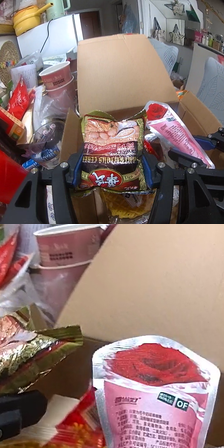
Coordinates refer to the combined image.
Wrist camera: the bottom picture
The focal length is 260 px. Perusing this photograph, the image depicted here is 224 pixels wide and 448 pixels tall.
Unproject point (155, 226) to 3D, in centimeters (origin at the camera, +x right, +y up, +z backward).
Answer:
(4.5, 12.8, -28.1)

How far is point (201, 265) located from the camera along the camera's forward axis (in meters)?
0.233

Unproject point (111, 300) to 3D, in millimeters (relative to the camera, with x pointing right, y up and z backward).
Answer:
(-1, 34, -246)

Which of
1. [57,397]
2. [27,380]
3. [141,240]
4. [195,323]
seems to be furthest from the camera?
[141,240]

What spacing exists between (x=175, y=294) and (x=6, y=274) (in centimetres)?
27.4

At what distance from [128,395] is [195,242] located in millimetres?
197

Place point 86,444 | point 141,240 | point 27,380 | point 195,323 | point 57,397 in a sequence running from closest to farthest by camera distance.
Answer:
point 27,380 < point 86,444 < point 195,323 < point 57,397 < point 141,240

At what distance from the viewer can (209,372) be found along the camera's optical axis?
0.456 feet

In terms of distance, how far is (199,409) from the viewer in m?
0.119

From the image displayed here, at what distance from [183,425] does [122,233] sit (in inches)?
9.63

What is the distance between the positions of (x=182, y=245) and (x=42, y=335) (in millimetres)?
190

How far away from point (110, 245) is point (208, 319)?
145 millimetres

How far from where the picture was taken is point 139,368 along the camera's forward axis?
0.136m

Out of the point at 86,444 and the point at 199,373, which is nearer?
the point at 199,373

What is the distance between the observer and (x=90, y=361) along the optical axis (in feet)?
0.793

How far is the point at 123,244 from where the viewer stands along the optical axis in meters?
0.281

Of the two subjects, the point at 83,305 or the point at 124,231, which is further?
the point at 124,231

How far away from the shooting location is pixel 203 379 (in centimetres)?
13.4

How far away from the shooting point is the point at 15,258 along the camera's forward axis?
15.75 inches

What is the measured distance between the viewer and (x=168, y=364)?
0.455 feet

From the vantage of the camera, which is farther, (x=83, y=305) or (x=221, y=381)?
(x=83, y=305)

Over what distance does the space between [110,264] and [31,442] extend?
189 mm

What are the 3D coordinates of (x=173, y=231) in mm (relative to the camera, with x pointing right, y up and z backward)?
(62, 118, -268)
